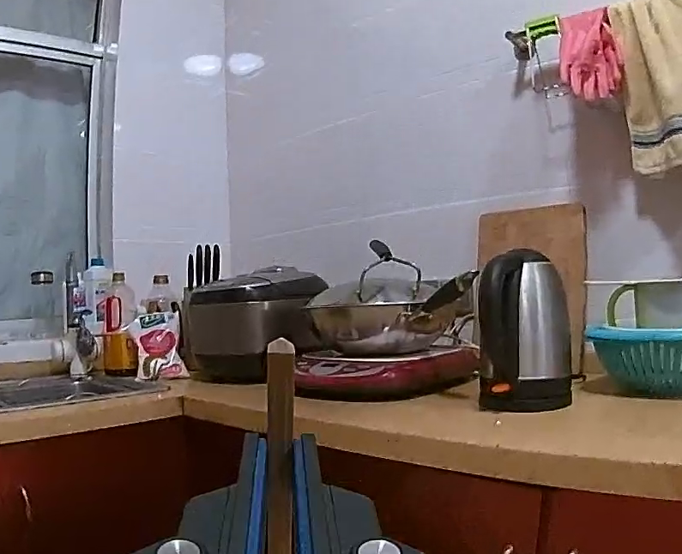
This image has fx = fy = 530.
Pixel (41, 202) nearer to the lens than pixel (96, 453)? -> No.
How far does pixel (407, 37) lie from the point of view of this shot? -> Approximately 1.34 meters.
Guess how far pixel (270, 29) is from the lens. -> Approximately 1.71 meters.
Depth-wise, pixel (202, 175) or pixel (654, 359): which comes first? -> Pixel (654, 359).
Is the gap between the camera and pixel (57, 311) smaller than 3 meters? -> Yes.
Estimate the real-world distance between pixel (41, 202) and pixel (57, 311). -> Approximately 0.37 meters.
